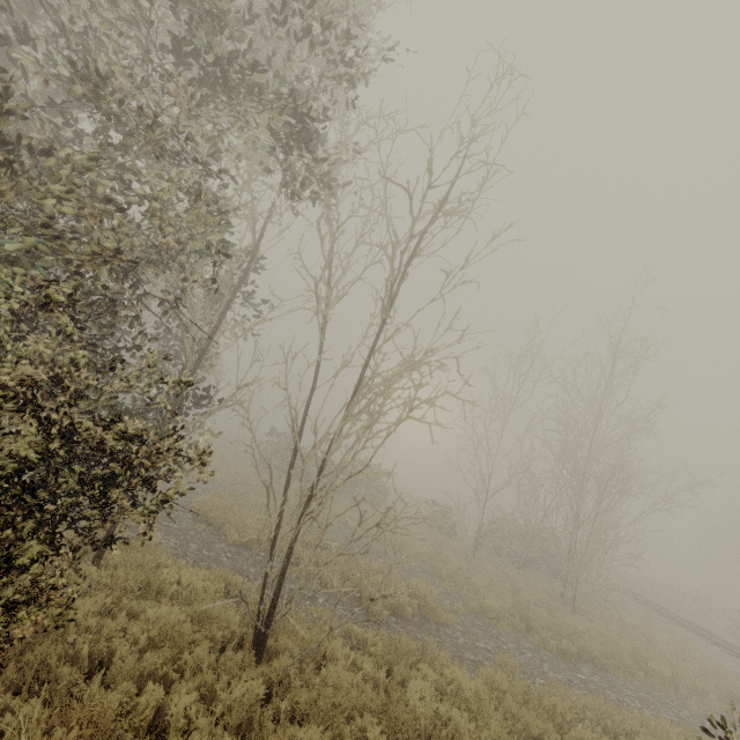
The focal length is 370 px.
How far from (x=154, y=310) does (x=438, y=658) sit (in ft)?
95.2

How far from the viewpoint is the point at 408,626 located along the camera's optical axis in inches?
398

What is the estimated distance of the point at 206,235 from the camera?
540cm

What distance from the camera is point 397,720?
18.2 feet

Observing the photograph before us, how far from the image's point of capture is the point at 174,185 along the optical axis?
4.91 meters

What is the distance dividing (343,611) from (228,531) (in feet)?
14.8

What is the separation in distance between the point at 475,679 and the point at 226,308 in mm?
9972

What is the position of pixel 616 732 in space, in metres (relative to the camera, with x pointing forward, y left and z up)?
(7.70, -5.14, -7.55)

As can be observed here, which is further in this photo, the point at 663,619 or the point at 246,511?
the point at 663,619

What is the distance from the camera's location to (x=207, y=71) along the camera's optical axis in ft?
18.0

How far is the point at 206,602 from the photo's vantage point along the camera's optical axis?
258 inches

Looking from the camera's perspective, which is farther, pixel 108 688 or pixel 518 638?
pixel 518 638

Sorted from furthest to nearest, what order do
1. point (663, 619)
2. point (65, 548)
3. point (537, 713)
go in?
point (663, 619) → point (537, 713) → point (65, 548)

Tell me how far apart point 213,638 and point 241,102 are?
8736mm

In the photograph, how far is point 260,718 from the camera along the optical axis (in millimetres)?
5082

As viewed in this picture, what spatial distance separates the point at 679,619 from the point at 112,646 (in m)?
29.4

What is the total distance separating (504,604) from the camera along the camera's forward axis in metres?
13.8

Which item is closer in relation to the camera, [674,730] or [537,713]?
[537,713]

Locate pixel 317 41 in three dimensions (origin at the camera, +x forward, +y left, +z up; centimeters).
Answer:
(555, 79, 494)

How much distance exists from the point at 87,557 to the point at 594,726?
1063 cm

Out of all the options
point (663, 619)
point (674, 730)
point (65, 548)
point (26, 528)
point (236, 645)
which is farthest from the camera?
point (663, 619)

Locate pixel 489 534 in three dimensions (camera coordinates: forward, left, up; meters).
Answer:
(25.17, -8.14, -11.21)

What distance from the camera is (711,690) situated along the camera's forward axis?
12.6 metres
